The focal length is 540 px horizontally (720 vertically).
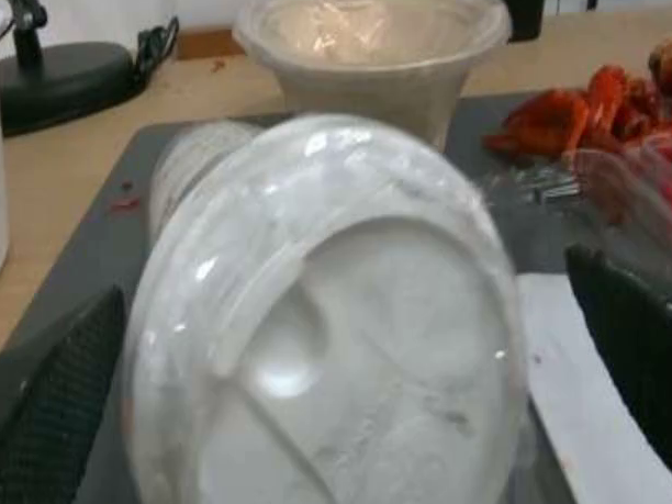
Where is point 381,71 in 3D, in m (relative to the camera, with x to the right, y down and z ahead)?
(0.018, -0.054, 0.216)

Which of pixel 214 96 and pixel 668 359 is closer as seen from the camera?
pixel 668 359

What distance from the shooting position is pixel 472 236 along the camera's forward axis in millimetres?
101

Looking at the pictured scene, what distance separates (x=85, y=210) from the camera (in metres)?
0.306

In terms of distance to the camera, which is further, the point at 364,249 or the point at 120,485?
the point at 120,485

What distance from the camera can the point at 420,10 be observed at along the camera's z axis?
0.364 metres

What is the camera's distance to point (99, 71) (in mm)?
451

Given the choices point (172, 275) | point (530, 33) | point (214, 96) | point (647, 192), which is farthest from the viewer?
point (530, 33)

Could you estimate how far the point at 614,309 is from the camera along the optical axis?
0.336ft

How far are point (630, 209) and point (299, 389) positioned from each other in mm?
199

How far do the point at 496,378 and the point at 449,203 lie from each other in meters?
0.029

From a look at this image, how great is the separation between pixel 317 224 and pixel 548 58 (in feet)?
1.553

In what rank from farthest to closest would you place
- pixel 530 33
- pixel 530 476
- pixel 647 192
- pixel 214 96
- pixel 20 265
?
pixel 530 33 > pixel 214 96 > pixel 20 265 > pixel 647 192 > pixel 530 476

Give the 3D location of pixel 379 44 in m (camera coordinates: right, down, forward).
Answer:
(0.029, -0.108, 0.374)

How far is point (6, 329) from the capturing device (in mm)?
223

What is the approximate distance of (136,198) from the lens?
12.26 inches

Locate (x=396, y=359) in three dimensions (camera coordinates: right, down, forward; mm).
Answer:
(11, 15, 98)

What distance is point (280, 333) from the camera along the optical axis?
8.9 centimetres

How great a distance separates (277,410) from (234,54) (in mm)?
529

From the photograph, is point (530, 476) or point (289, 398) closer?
point (289, 398)

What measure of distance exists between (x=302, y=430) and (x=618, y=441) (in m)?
0.110

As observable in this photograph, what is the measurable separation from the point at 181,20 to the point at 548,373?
511 mm

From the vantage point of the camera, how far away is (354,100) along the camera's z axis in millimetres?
236
